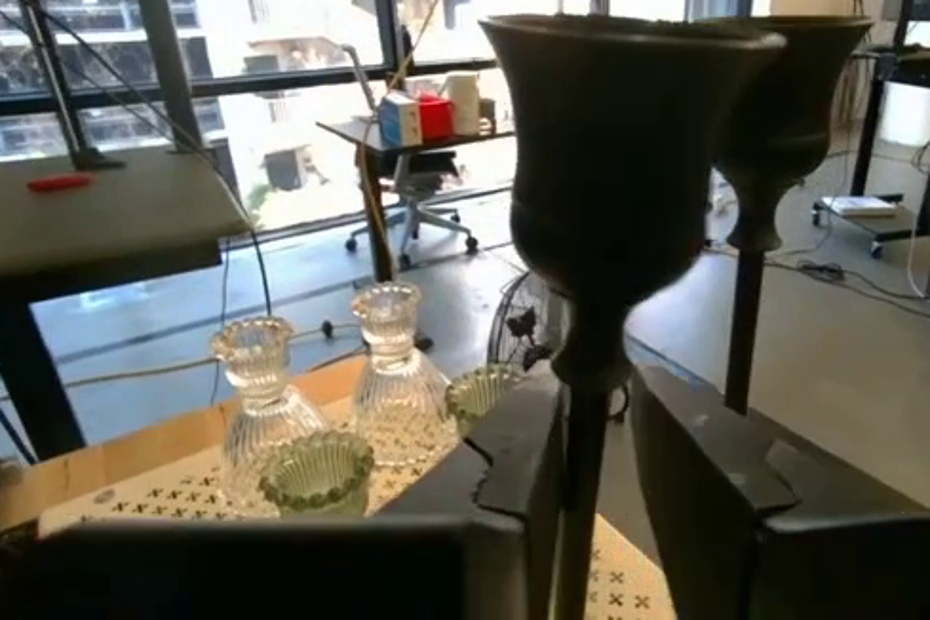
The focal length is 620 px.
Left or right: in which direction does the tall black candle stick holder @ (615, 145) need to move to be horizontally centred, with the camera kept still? Left
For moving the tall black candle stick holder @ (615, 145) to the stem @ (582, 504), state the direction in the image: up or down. Down
